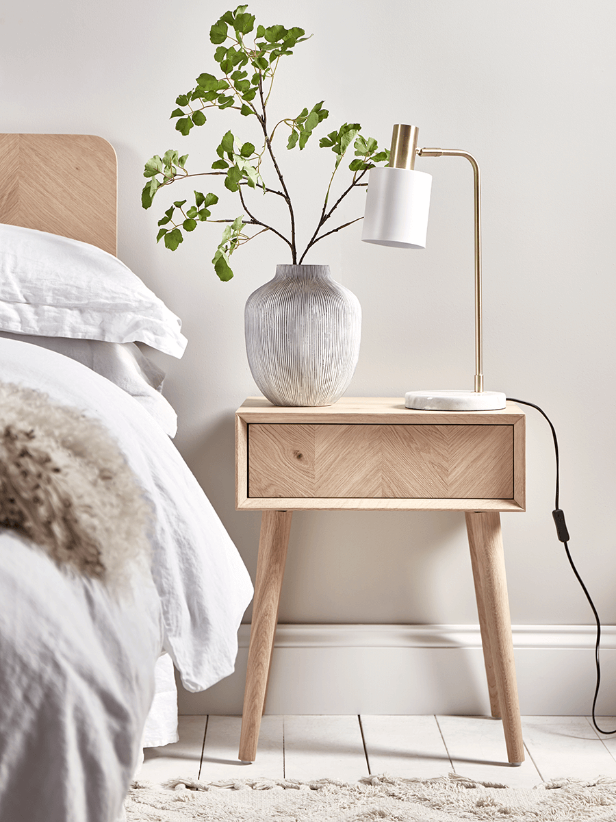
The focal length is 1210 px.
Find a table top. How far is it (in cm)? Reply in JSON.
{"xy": [372, 412], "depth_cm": 192.8}
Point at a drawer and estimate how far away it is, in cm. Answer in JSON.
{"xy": [382, 462], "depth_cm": 192.3}
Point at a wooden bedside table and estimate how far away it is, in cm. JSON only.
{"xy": [381, 481], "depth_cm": 192.4}
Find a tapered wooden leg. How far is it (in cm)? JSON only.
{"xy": [496, 620], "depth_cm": 196.9}
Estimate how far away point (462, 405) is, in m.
1.931
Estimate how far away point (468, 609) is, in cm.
224.6
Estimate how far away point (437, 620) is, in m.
2.247
